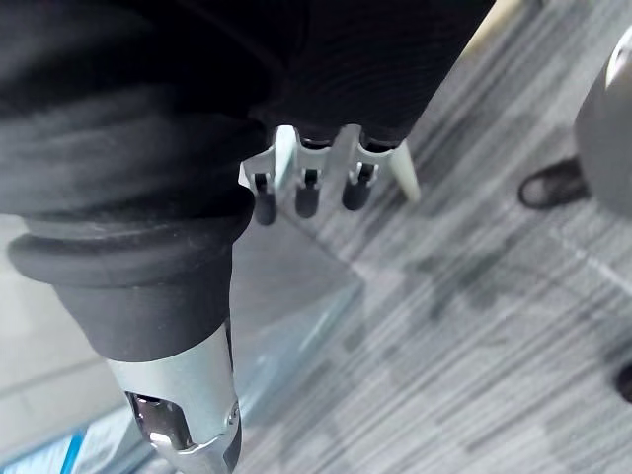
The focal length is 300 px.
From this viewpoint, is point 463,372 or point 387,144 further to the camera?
point 463,372

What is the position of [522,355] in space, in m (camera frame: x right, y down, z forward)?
(0.386, 0.196, 0.535)

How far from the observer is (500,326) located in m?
0.547

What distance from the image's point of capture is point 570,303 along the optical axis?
1.628 feet

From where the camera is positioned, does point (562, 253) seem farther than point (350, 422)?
No

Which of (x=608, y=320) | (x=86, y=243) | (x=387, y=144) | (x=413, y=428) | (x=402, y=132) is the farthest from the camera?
(x=413, y=428)

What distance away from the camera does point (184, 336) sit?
7.6 centimetres

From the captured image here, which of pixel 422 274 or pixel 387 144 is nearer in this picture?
pixel 387 144

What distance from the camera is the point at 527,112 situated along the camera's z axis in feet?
1.618

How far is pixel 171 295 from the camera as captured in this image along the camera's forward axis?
6.8 cm

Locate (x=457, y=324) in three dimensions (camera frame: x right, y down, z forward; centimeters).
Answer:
(29.1, 15.0, 58.1)

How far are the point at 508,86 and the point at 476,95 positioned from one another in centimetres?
4.7

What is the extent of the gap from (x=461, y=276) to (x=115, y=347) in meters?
0.603

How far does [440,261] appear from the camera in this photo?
0.582 m

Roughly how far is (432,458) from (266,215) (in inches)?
27.92

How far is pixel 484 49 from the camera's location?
0.510m

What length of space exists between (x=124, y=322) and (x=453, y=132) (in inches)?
24.15

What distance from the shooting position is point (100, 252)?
55 mm

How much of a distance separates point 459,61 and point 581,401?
0.628 meters

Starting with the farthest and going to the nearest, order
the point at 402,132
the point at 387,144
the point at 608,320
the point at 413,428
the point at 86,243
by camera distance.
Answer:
the point at 413,428, the point at 608,320, the point at 387,144, the point at 402,132, the point at 86,243

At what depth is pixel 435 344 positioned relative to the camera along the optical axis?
0.603 m

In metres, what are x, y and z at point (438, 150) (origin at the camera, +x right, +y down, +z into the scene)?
(0.246, -0.183, 0.562)

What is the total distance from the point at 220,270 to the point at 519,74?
2.071ft
